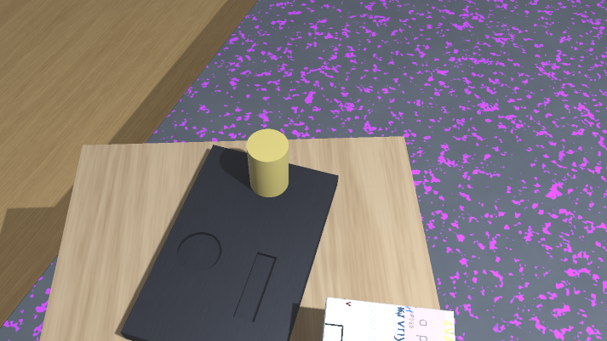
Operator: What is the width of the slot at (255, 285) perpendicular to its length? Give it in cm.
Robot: 1.8 cm
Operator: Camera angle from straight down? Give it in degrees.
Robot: 36°
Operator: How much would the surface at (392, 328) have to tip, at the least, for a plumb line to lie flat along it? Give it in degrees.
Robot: 90°
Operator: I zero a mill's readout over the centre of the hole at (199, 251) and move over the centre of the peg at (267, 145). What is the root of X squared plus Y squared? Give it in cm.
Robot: 9.8 cm
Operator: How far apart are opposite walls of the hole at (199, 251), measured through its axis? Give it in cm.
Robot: 4.0 cm
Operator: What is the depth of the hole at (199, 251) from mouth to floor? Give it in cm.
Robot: 0.4 cm
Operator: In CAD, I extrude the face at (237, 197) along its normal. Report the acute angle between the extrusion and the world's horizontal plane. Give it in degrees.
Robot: 90°
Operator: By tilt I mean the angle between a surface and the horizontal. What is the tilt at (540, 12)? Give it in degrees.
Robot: 0°
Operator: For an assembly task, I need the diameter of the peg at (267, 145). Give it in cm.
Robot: 3.8 cm
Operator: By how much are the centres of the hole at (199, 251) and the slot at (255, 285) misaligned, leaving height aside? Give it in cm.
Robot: 6.1 cm
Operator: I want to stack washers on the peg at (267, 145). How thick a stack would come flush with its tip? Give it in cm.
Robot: 5.6 cm
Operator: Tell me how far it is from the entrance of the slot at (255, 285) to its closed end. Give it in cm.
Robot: 0.4 cm
